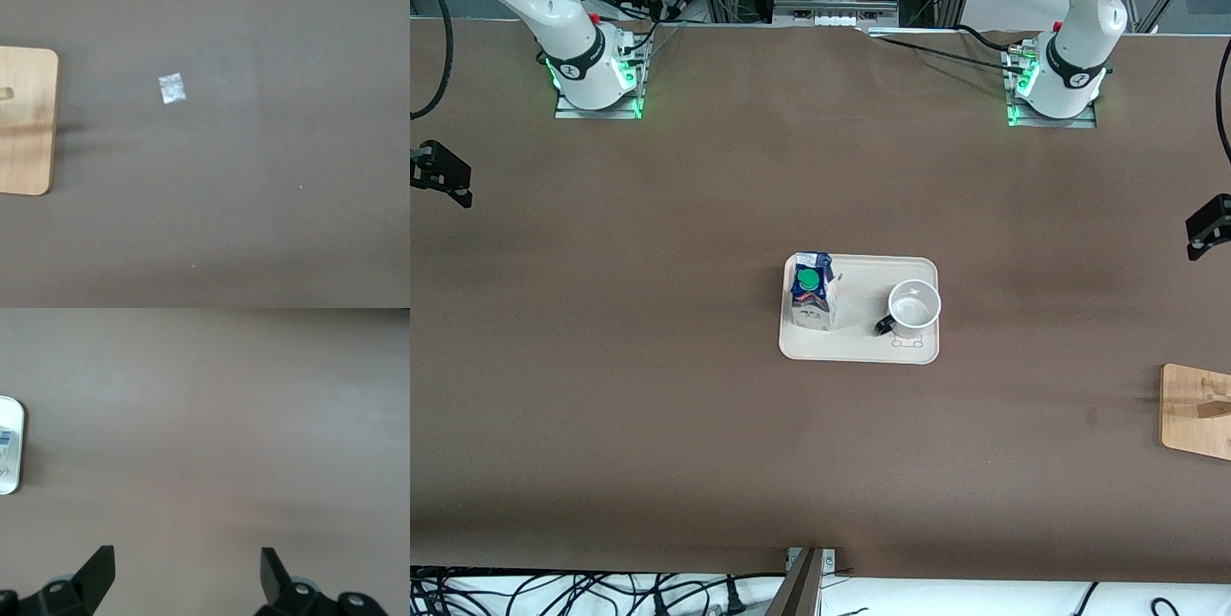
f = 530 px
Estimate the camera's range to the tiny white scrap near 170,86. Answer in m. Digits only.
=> 0.576
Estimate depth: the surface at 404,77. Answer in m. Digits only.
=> 0.573
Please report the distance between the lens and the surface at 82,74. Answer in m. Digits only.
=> 0.577
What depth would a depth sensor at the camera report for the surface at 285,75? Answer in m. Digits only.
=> 0.574
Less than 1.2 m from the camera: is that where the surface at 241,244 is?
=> yes
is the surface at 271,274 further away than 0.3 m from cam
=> yes
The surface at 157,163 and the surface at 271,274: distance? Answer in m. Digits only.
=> 0.172
